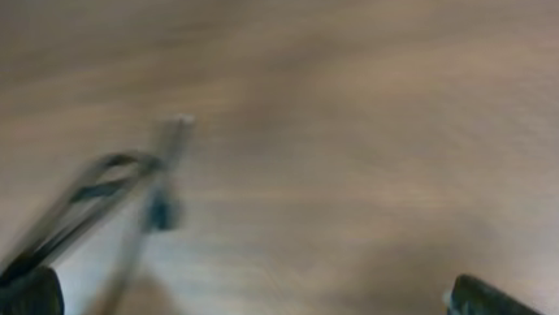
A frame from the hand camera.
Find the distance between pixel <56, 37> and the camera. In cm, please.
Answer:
The camera is 54.9 cm from pixel <56, 37>.
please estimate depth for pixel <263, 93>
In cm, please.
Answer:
It's roughly 39.5 cm from the lens.
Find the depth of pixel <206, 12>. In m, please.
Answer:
Approximately 0.438 m.
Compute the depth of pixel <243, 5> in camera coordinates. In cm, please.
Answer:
It's roughly 41.7 cm from the lens.
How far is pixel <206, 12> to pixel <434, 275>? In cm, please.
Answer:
It comes to 32.9 cm.
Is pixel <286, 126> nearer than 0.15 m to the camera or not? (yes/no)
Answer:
no
